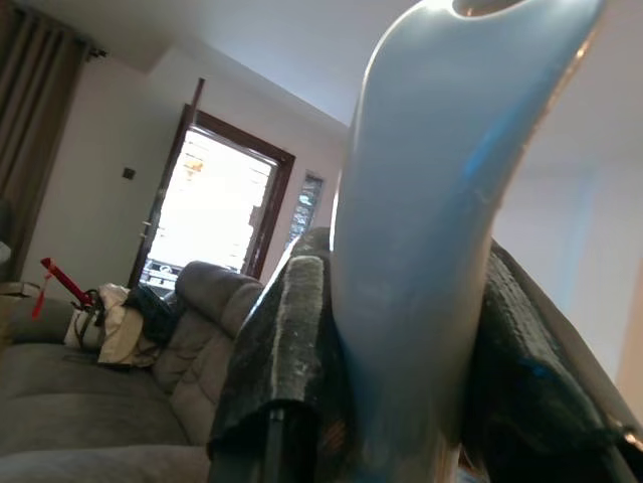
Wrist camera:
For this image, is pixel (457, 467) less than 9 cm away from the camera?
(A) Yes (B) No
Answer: A
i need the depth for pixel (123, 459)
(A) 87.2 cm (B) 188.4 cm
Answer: A
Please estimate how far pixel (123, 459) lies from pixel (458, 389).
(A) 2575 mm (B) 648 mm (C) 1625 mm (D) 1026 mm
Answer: D
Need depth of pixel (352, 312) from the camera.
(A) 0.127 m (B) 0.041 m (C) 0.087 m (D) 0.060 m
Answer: D
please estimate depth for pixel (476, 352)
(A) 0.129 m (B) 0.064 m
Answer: B
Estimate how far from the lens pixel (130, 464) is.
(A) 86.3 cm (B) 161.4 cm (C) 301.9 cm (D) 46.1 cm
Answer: A
